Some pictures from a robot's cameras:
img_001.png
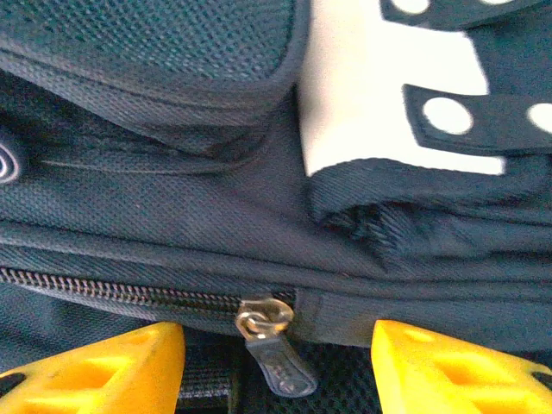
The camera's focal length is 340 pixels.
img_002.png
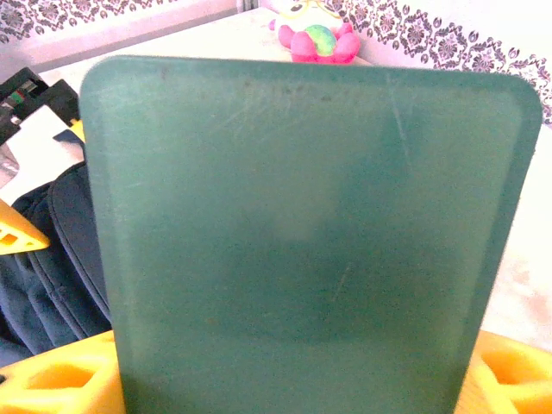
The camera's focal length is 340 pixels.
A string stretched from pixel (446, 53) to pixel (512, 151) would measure 56.5 centimeters.
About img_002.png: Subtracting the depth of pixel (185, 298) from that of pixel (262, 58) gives 57.3 centimeters.
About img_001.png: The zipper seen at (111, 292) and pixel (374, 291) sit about 6.4 centimeters from each other.
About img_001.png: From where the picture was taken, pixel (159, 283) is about 8.0 centimeters away.
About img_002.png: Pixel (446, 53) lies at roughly 51.5 centimeters from the camera.
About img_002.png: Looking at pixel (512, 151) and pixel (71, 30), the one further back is pixel (71, 30).
